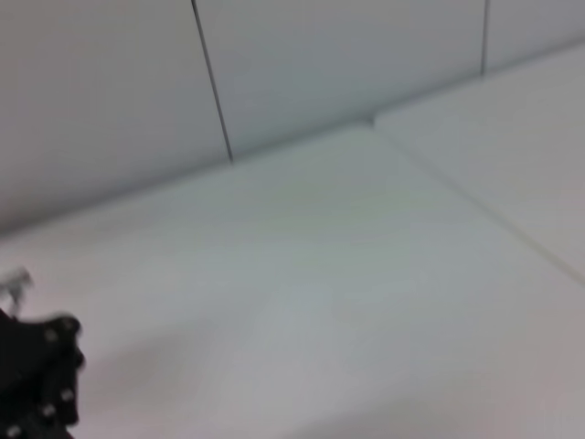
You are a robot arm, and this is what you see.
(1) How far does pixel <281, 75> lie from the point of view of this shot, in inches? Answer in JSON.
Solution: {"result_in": 27.7}
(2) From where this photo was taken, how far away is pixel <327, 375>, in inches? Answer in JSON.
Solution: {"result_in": 16.4}
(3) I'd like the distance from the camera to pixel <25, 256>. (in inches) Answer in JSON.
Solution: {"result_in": 23.8}
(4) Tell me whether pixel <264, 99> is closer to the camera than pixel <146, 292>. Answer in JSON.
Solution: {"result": false}
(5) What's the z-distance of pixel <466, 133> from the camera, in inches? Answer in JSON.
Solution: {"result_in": 26.5}
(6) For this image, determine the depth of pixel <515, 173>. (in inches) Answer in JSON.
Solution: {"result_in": 23.2}
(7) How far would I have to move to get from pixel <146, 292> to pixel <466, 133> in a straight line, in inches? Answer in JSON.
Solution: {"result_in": 16.3}
